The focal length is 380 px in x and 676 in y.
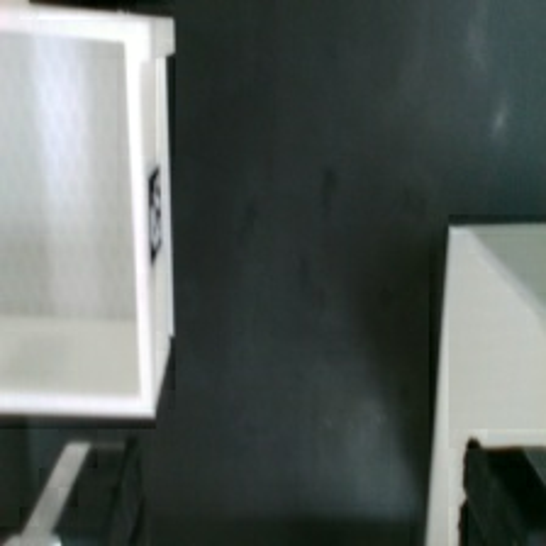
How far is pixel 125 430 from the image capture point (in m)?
0.201

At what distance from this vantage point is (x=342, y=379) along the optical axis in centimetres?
20.5

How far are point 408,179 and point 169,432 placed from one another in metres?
0.142

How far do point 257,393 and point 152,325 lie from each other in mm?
70

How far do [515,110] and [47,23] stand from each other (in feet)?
0.642

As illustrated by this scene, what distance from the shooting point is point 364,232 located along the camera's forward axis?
0.190 m

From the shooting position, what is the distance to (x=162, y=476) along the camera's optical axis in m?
0.208

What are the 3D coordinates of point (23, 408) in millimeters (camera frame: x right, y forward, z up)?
(-102, 156, -32)

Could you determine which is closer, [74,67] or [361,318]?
[74,67]

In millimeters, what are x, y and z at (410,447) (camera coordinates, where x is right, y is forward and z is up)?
(75, 215, -56)

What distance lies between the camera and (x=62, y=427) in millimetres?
200

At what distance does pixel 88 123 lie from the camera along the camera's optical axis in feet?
0.563

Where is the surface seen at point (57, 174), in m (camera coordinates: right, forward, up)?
(-0.099, 0.175, 0.024)

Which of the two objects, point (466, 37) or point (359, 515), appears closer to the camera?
point (466, 37)

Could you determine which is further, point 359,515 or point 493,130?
point 359,515

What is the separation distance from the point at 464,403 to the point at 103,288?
0.613ft

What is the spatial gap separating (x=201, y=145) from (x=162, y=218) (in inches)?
1.06

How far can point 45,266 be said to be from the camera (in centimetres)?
18.2

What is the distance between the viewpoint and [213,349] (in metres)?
0.196

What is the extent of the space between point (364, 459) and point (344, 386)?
0.029 meters

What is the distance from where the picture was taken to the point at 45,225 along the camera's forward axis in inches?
7.04
